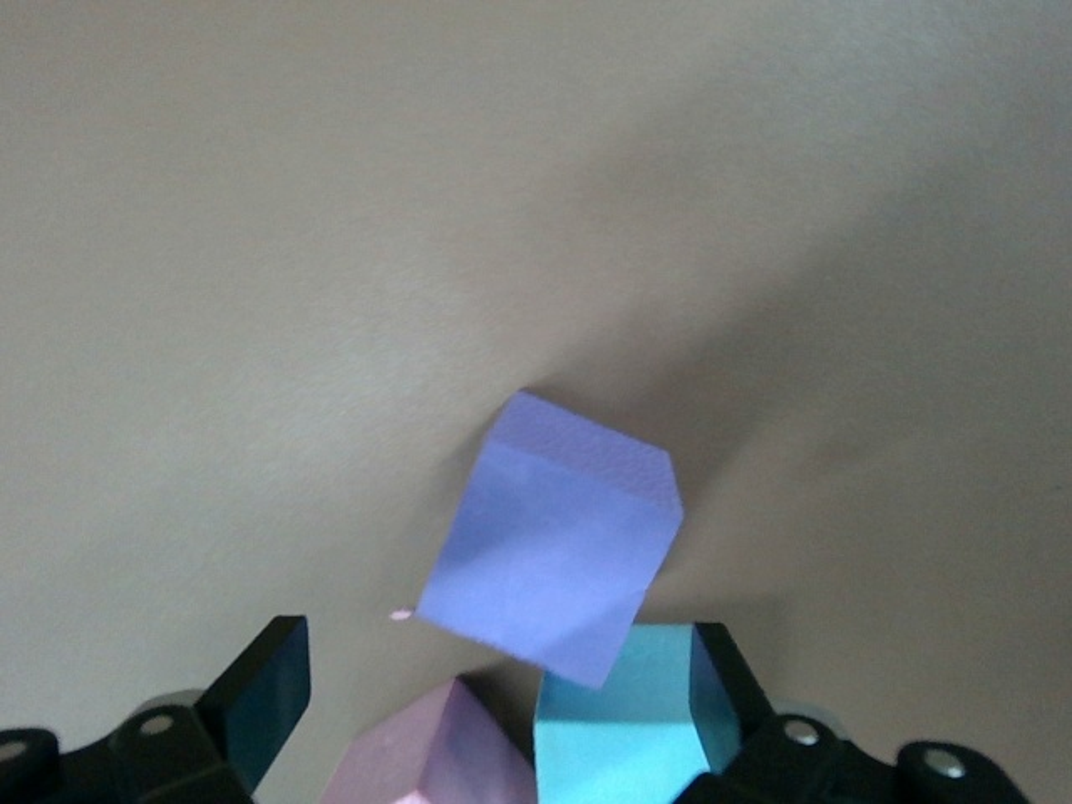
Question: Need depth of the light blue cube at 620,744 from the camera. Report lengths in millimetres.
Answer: It's 195 mm away.

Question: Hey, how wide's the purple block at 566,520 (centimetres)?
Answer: Maybe 5.7 cm.

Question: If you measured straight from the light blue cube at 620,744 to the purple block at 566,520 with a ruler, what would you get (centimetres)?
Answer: I'd say 7.4 cm.

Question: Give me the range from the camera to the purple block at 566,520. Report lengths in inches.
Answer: It's roughly 7.1 in from the lens.

